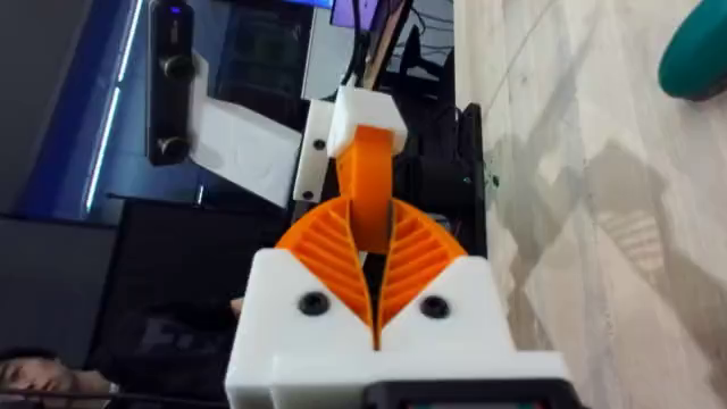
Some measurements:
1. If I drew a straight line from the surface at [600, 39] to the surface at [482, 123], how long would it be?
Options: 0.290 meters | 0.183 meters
0.183 meters
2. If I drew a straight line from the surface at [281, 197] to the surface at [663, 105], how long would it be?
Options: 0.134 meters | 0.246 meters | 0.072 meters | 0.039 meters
0.246 meters
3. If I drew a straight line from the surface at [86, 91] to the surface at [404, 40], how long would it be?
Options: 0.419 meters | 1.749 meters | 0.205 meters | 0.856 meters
1.749 meters
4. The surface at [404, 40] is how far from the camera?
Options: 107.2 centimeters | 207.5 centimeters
207.5 centimeters
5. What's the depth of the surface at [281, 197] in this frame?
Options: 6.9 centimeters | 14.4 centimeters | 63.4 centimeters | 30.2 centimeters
30.2 centimeters
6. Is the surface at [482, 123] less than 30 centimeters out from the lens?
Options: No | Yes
No
